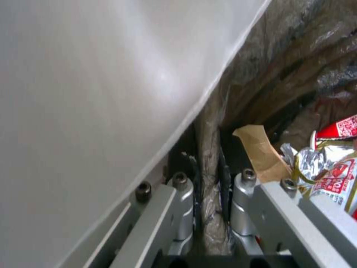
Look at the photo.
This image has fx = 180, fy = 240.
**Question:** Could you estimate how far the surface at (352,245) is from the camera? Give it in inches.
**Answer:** 2.4

